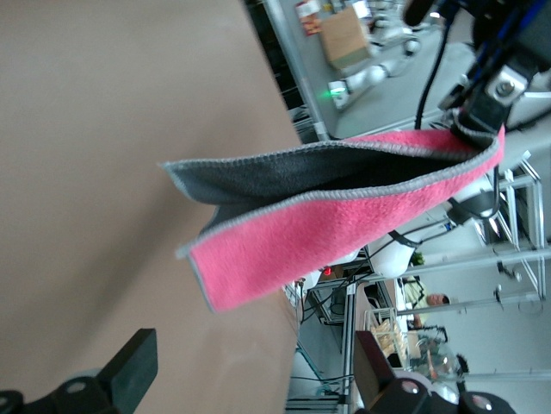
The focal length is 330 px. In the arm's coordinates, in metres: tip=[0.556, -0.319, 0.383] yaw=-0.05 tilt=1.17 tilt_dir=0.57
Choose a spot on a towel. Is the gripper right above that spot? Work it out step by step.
Towel: pixel (299, 207)
Going straight down, the gripper lands: left of the picture
Gap right in the picture ≈ 0.050 m
Gap up in the picture ≈ 0.095 m
Picture right, in the arm's axes = (cos(yaw), sin(yaw)) = (cos(-0.05), sin(-0.05)) = (0.999, -0.050)
Picture up, in the arm's axes = (-sin(yaw), cos(yaw)) = (0.050, 0.999)
Move = gap right × picture right + gap up × picture up = 0.050 × (0.999, -0.050) + 0.095 × (0.050, 0.999) = (0.055, 0.092) m
Goal = tip + move = (0.556, -0.319) + (0.055, 0.092) = (0.611, -0.227) m
Distance to move = √(0.055² + 0.092²) = 0.107 m
Lined up (within 0.02 m)? 0.107 ≥ 0.02, so no
